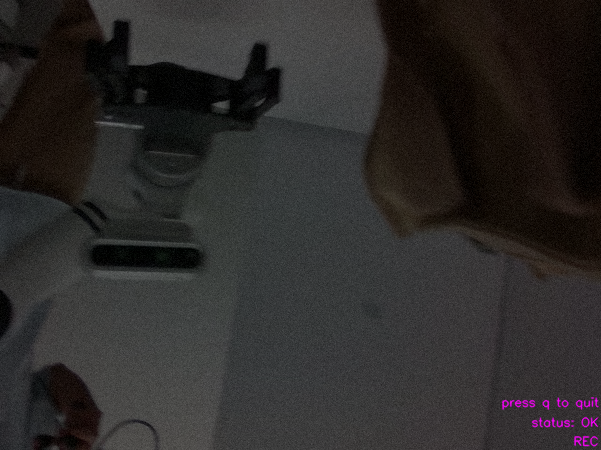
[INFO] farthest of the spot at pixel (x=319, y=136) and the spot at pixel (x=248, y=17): the spot at pixel (x=319, y=136)
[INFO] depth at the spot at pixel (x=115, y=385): 71in
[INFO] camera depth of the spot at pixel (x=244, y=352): 35in
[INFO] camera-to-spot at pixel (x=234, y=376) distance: 35in
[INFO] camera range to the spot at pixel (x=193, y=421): 71in
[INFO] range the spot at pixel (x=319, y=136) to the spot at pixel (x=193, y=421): 47in
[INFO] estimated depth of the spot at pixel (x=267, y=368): 35in
